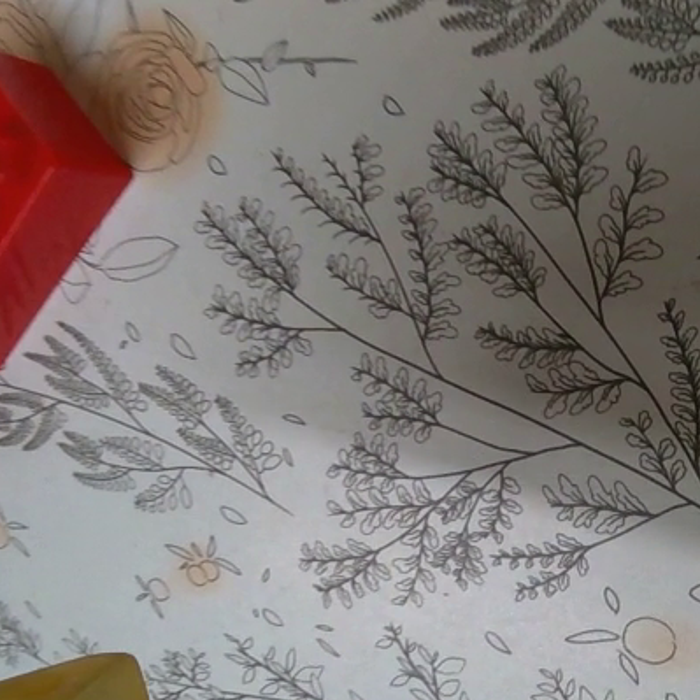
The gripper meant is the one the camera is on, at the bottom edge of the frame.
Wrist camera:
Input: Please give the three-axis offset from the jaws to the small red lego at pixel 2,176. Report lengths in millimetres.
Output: That's 79 mm to the left, 60 mm up and 61 mm forward.
